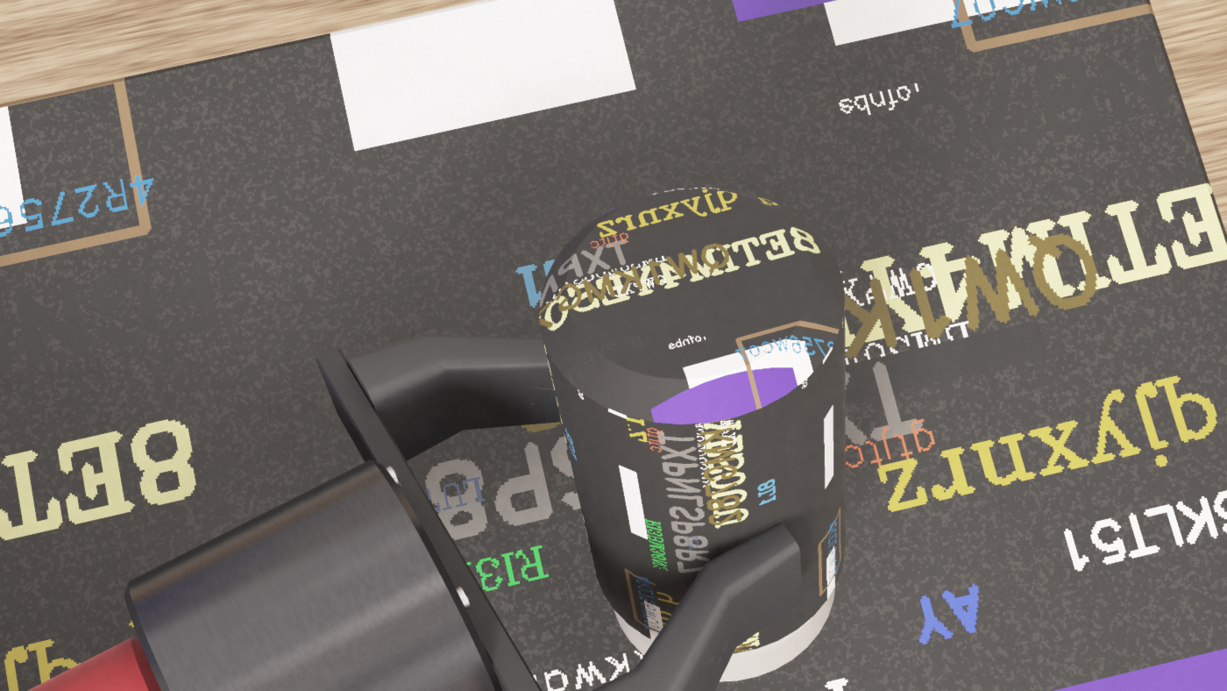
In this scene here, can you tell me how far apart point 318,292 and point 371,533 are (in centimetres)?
17.3

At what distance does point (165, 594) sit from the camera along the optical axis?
33.6cm

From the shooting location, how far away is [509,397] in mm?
394

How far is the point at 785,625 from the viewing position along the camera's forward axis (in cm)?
38.8

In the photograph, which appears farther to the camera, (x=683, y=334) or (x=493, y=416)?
(x=493, y=416)

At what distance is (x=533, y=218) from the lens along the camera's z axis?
503 millimetres

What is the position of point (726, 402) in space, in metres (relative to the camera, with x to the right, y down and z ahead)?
(0.021, 0.011, 0.320)

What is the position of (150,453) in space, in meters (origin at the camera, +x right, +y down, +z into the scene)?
(-0.131, 0.031, 0.487)

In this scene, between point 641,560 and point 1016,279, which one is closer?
point 641,560

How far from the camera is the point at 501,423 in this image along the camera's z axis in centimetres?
40.2

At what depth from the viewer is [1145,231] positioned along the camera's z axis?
504mm

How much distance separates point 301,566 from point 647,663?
0.230 ft

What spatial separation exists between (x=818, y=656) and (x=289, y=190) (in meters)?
0.203

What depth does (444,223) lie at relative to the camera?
1.650 ft

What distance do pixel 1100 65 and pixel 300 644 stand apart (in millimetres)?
313

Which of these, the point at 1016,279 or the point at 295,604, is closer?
the point at 295,604

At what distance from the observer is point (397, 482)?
35.6 centimetres

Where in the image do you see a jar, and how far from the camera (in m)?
[702, 401], 0.319 m
